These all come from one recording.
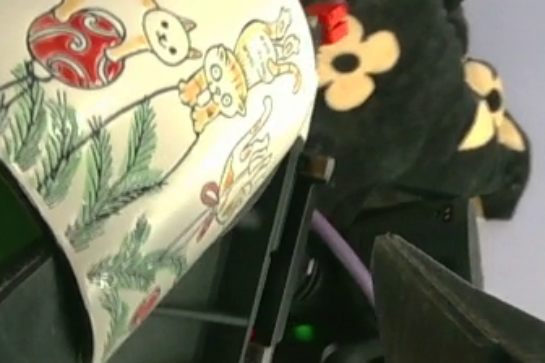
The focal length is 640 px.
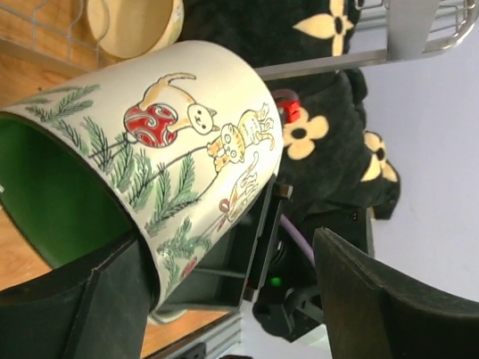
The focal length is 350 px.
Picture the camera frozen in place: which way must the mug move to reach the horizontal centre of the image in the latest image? Right
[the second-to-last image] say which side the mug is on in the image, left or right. Left
